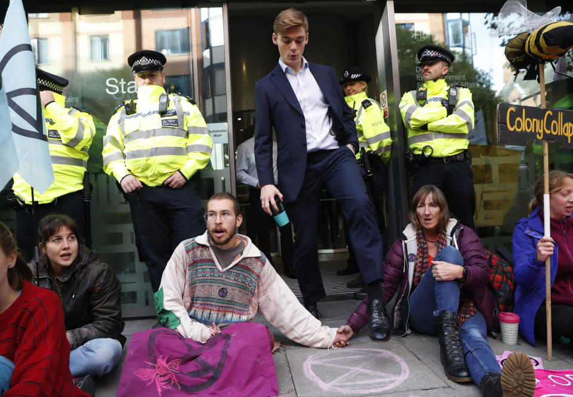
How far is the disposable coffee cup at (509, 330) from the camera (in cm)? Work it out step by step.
Edges: (509, 312), (508, 344)
Physical size ≈ 22.0 cm
Size in pixels = √((509 − 508)² + (344 − 312)²) = 32 px
Focal length ≈ 510 px
Depth = focal length × physical size ÷ size in pixels = 510 × 22.0 ÷ 32 = 350.6 cm
